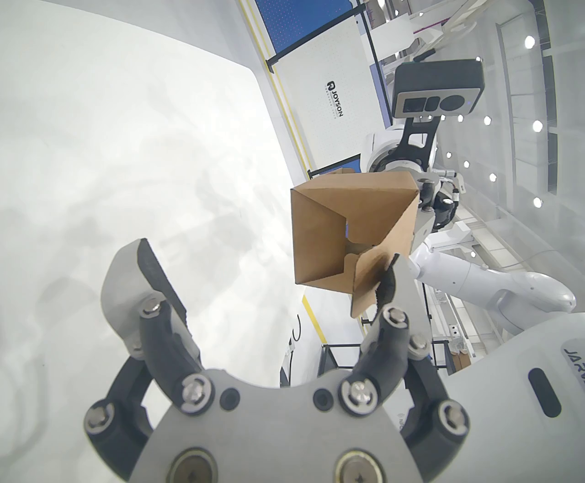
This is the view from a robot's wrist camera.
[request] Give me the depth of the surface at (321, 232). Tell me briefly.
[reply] Estimated at 0.16 meters.
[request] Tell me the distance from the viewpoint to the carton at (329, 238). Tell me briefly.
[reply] The depth is 0.16 meters.
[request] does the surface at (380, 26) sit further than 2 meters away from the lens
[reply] yes
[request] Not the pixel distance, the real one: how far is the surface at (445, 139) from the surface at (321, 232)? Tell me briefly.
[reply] My estimate is 7.50 meters.
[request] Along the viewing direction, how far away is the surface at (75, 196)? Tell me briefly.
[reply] Estimated at 0.18 meters.
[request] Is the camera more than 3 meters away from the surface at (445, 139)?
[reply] yes
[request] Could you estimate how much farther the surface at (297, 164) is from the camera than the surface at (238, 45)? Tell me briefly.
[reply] 0.86 meters.
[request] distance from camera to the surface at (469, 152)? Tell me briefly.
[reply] It's 4.95 meters away.
